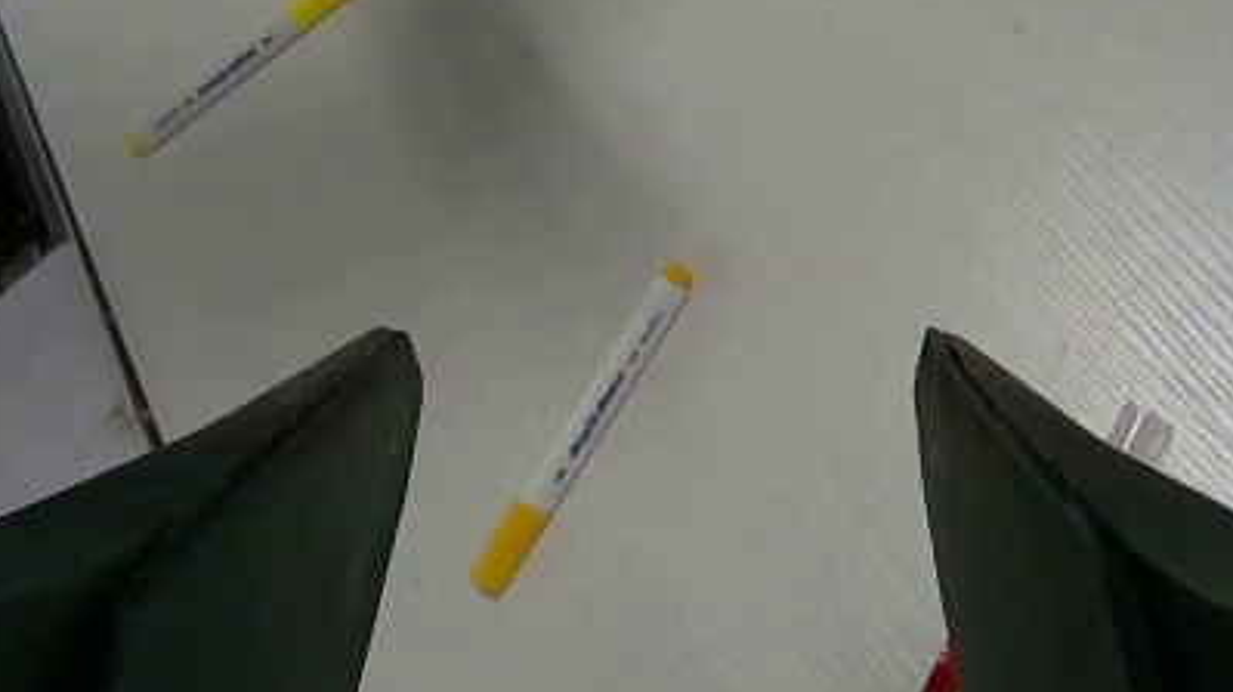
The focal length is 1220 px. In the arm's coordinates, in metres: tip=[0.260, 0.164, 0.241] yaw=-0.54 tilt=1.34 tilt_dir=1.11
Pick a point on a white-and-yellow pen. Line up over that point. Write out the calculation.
White-and-yellow pen: pixel (582, 430)
Going straight down, the gripper lands at: (957, 608)
Gap right in the picture: about -0.117 m
Gap up in the picture: about 0.061 m
Picture right, in the arm's axes = (cos(yaw), sin(yaw)) = (cos(-0.54), sin(-0.54)) = (0.858, -0.514)
Picture up, in the arm's axes = (-sin(yaw), cos(yaw)) = (0.514, 0.858)
Move = gap right * picture right + gap up * picture up = -0.117 * (0.858, -0.514) + 0.061 * (0.514, 0.858) = (-0.069, 0.112) m
Target = tip + move = (0.260, 0.164) + (-0.069, 0.112) = (0.191, 0.276) m
Length of the move = sqrt((-0.069)^2 + 0.112^2) = 0.132 m
Lined up before moving (within 0.02 m)? 0.132 >= 0.02, so no
